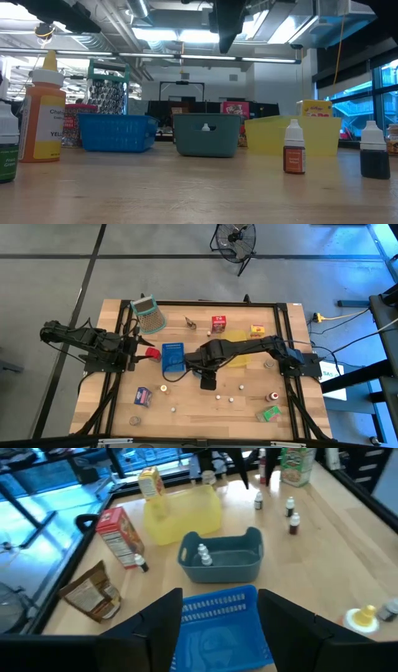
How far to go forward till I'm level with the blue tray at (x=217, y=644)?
152 millimeters
